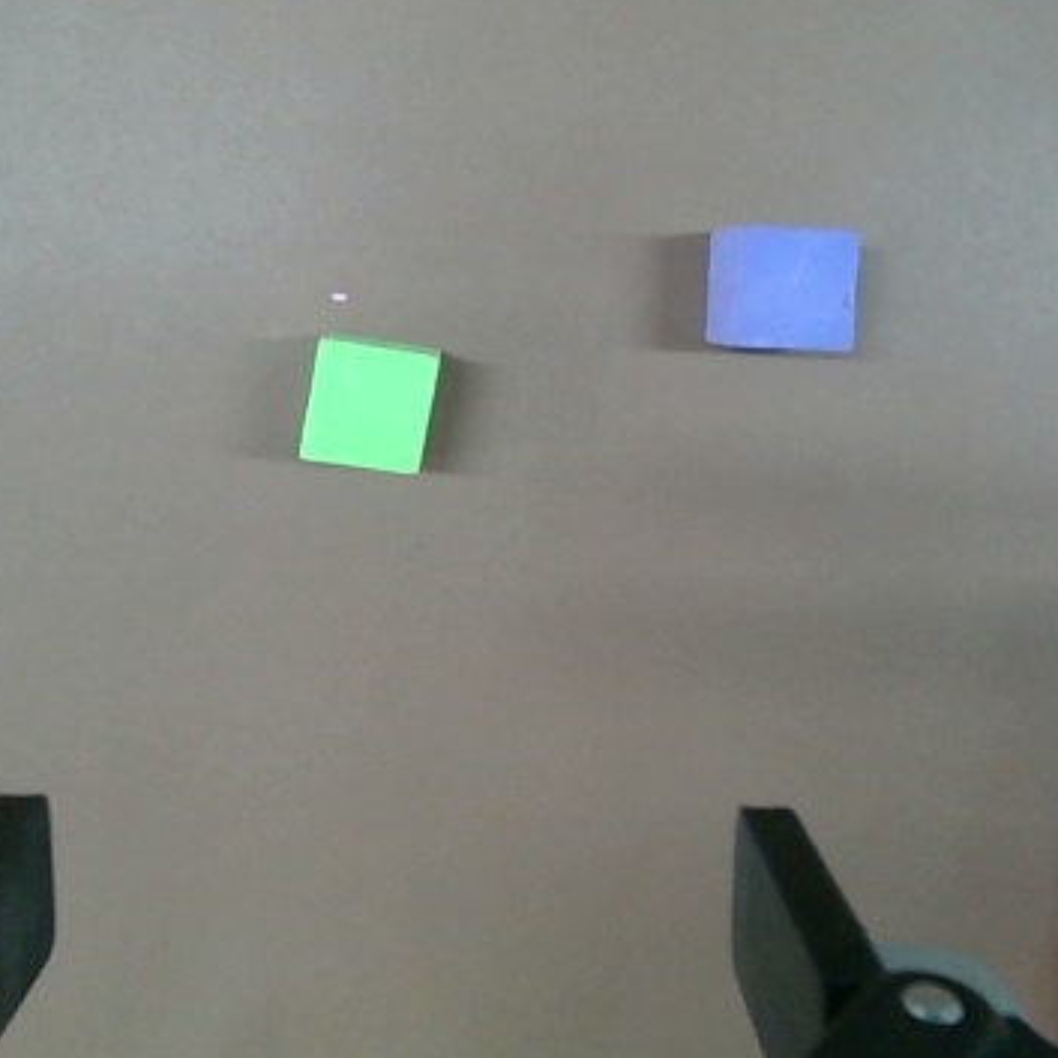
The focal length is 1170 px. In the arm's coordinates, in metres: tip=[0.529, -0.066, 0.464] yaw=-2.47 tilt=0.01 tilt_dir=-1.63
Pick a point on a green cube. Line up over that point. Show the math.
Green cube: at (370, 412)
Going straight down, the gripper lands at: (444, 471)
Gap right in the image ≈ -0.034 m
Gap up in the image ≈ 0.037 m
Image right, in the arm's axes = (cos(yaw), sin(yaw)) = (cos(-2.47), sin(-2.47)) = (-0.783, -0.622)
Image up, in the arm's axes = (-sin(yaw), cos(yaw)) = (0.622, -0.783)
Move = gap right * image right + gap up * image up = -0.034 * (-0.783, -0.622) + 0.037 * (0.622, -0.783) = (0.050, -0.008) m
Goal = tip + move = (0.529, -0.066) + (0.050, -0.008) = (0.579, -0.074) m
Length of the move = sqrt(0.050^2 + (-0.008)^2) = 0.051 m
Lined up already (within 0.02 m)? 0.051 >= 0.02, so no
